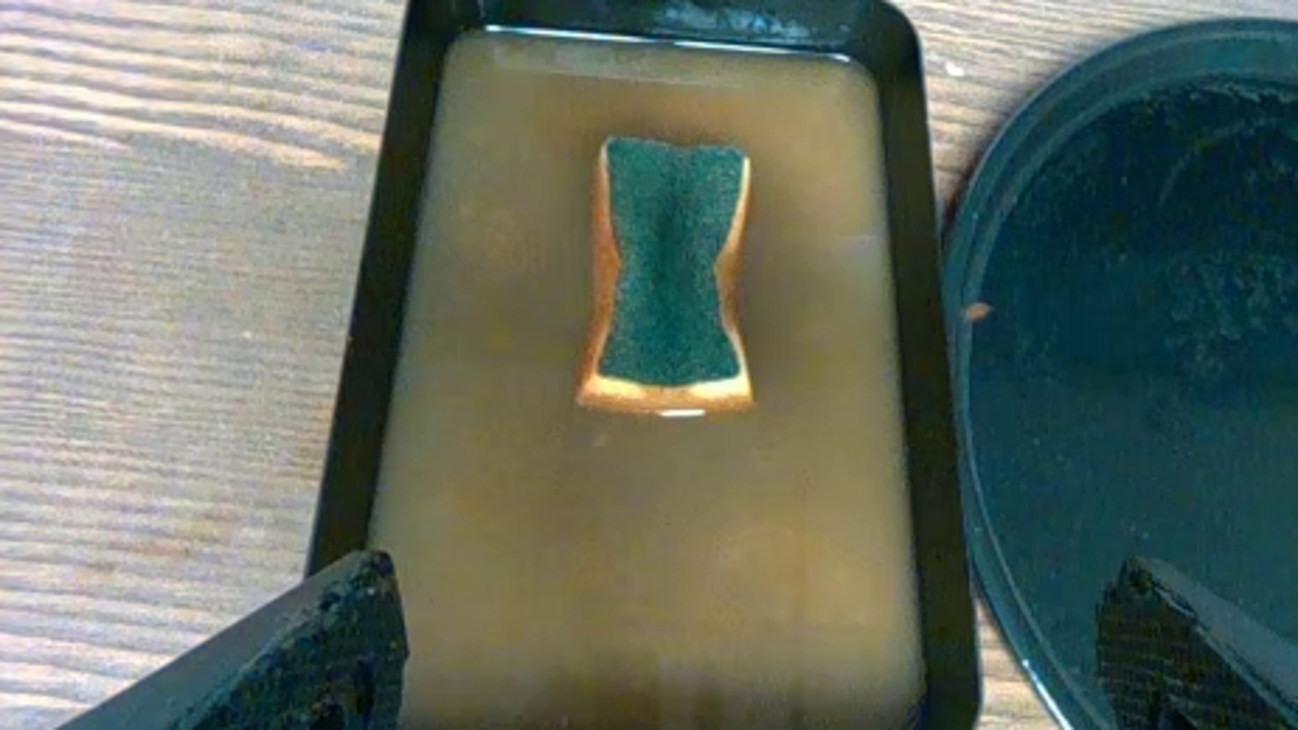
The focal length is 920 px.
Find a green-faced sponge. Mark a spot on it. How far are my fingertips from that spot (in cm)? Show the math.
Where the fingertips would meet: at (747, 602), depth ≈ 9.5 cm
Green-faced sponge: at (670, 195), depth ≈ 31.2 cm
Forward = object depth − fingertip depth = 31.2 − 9.5 = 21.7 cm
Right of the fingertips ≈ -2.8 cm
Down from the fingertips ≈ -6.2 cm
Distance = √(forward² + right² + down²) = √(21.7² + (-2.8)² + (-6.2)²) = 22.7 cm
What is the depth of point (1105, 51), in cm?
38.5
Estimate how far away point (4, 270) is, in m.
0.297
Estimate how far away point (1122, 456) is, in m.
0.328
